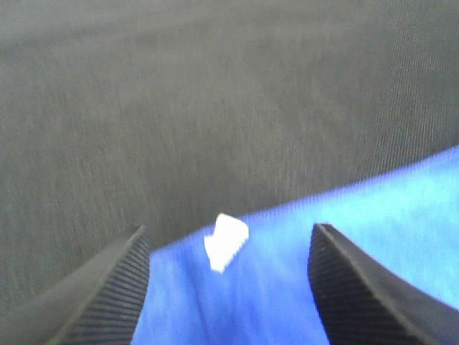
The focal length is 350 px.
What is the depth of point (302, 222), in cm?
21.1
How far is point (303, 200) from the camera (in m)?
0.220
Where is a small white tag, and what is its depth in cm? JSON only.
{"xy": [222, 244], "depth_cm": 20.3}
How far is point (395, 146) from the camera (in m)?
0.240
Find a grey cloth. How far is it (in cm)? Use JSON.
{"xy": [163, 115], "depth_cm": 27.9}
